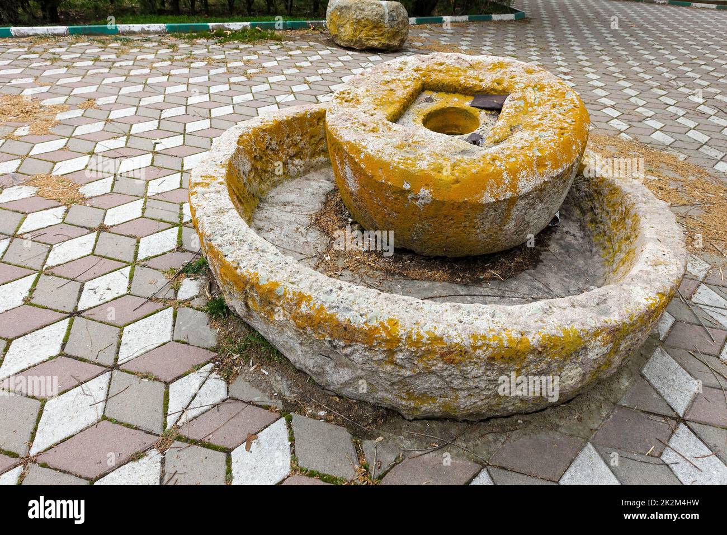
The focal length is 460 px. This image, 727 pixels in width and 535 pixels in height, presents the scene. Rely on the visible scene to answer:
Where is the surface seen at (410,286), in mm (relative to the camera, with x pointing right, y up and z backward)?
(265, -105, -2570)

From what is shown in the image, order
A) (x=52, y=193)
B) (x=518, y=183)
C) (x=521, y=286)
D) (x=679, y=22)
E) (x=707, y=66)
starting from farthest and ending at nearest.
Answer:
(x=679, y=22)
(x=707, y=66)
(x=52, y=193)
(x=521, y=286)
(x=518, y=183)

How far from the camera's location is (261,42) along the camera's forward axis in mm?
7449

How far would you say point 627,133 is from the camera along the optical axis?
5.02m

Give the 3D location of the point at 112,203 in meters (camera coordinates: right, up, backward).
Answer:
(-1.85, 0.47, -3.37)

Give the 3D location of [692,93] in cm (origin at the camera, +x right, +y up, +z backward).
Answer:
(450, 237, -625)

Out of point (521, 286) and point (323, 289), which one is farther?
point (521, 286)

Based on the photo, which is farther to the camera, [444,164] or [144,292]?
[144,292]

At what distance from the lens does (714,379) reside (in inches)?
91.8

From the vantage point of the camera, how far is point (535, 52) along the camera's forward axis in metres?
8.05

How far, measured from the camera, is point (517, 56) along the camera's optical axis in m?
7.76

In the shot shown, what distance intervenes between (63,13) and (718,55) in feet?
40.3

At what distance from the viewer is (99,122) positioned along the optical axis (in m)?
4.54

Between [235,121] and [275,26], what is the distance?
183 inches

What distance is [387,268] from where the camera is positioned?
2654 millimetres

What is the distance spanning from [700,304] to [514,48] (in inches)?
271

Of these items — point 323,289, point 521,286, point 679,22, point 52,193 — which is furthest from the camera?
point 679,22

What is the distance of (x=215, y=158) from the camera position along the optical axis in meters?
2.69

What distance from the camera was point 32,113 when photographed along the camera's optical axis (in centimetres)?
457

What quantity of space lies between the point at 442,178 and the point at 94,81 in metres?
5.19

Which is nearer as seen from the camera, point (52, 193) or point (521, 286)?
point (521, 286)

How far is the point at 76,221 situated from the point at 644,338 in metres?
3.48

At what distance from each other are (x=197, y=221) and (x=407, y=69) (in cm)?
182
